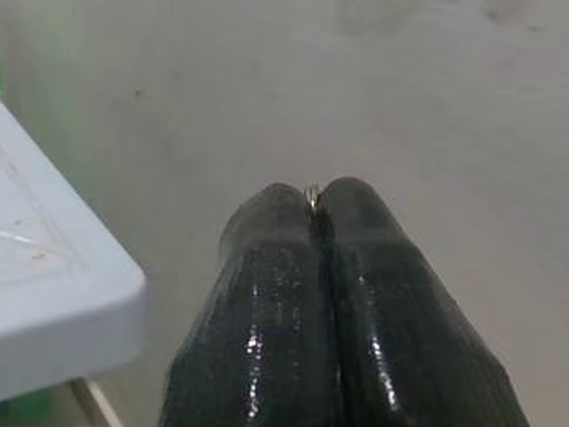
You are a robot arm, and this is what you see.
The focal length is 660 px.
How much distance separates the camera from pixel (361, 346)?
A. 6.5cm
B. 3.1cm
A. 6.5cm
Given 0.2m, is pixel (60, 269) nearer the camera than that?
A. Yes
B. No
B. No
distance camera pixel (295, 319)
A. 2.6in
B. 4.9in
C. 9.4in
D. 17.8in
A. 2.6in
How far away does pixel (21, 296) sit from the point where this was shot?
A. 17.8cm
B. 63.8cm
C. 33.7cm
C. 33.7cm
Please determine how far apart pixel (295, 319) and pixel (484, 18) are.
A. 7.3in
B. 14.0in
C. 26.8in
B. 14.0in
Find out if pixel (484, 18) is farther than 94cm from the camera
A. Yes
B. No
B. No
